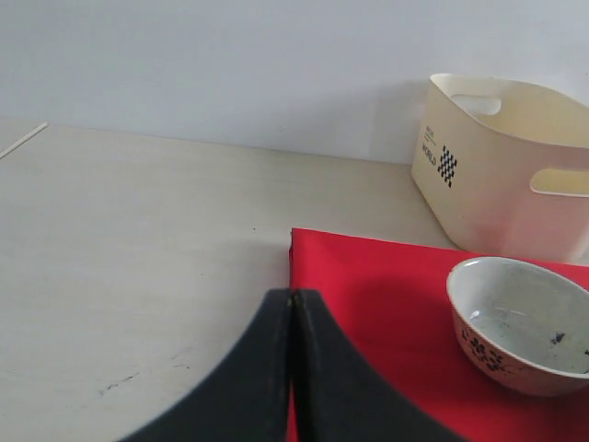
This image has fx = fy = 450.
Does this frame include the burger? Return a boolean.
false

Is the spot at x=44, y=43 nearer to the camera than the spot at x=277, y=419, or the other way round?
the spot at x=277, y=419

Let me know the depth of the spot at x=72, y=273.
15.2 inches

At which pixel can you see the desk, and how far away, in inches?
x=139, y=231, 17.6 inches

